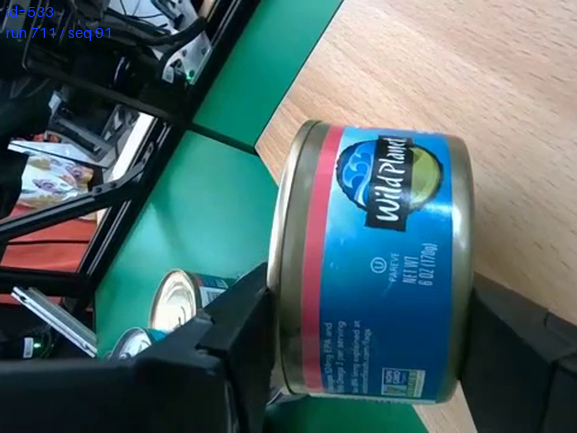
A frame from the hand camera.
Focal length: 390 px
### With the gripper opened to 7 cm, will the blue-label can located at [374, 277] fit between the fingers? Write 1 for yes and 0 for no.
1

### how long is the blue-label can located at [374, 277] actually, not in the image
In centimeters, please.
6.6

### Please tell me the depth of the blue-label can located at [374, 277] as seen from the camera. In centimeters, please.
8.2

